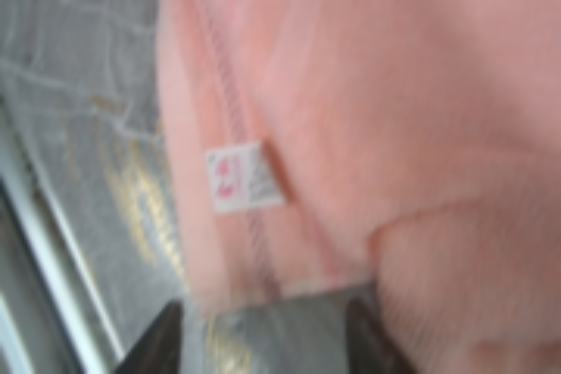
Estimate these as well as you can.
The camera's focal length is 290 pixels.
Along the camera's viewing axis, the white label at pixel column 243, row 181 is 137mm out.
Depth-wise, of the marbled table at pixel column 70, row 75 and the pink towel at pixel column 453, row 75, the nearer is the pink towel.
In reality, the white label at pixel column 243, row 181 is 30mm wide.
